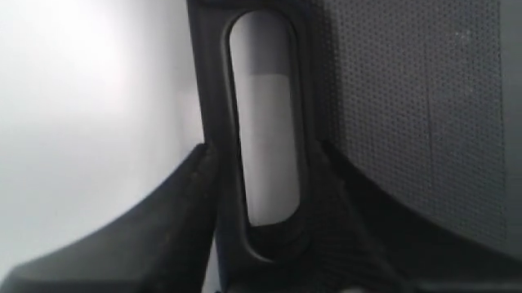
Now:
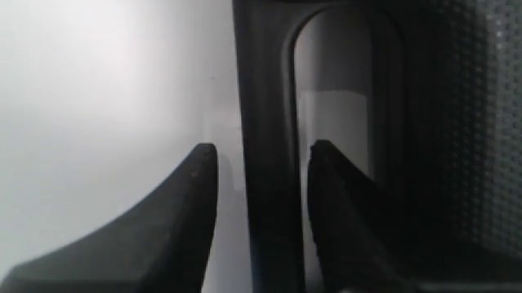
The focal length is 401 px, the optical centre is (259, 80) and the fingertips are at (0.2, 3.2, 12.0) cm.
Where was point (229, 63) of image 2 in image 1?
[187, 57]
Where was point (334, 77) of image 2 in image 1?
[264, 62]
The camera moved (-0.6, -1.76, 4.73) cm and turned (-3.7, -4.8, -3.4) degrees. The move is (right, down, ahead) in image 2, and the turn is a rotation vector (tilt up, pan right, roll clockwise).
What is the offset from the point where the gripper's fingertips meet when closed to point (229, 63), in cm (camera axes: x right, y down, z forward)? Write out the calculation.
In image 1: (187, 57)
Lens distortion: small
Corrected for the turn = (187, 57) rotated by (3.7, 4.8, 3.4) degrees = (223, 28)
Parallax in y = 28 - 63 = -35 px
Pixels from centre = 28 - 80 = -52 px
Depth = (focal length * move down - pixels from centre * move ahead) / parallax = (401 * (-1.76) - (-52) * 4.73) / (-35) = (-705.76 - (-245.96)) / (-35) = -459.8 / (-35) = 13.1 cm
Right of the camera = (x - centre x) * depth / focal length = (229 - 259) * 13.1 / 401 = -1.0 cm
Down from the camera = (y - centre y) * depth / focal length = (63 - 80) * 13.1 / 401 = -0.6 cm
Offset = (right, down, depth) - fingertips = (-1.0, -0.6, 13.1) - (0.2, 3.2, 12.0) = (-1.2, -3.8, 1.1) cm
Would closing now pinch that exact spot? no
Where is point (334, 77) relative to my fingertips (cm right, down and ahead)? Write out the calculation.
In image 1: (264, 62)
Lens distortion: small
Corrected for the turn = (264, 62) rotated by (3.7, 4.8, 3.4) degrees = (300, 37)
Parallax in y = 37 - 77 = -40 px
Pixels from centre = 37 - 80 = -43 px
Depth = (focal length * move down - pixels from centre * move ahead) / parallax = (401 * (-1.76) - (-43) * 4.73) / (-40) = (-705.76 - (-203.39)) / (-40) = -502.37 / (-40) = 12.6 cm
Right of the camera = (x - centre x) * depth / focal length = (334 - 259) * 12.6 / 401 = 2.4 cm
Down from the camera = (y - centre y) * depth / focal length = (77 - 80) * 12.6 / 401 = -0.1 cm
Offset = (right, down, depth) - fingertips = (2.4, -0.1, 12.6) - (0.2, 3.2, 12.0) = (2.2, -3.3, 0.6) cm
Would closing now pinch that exact spot? no
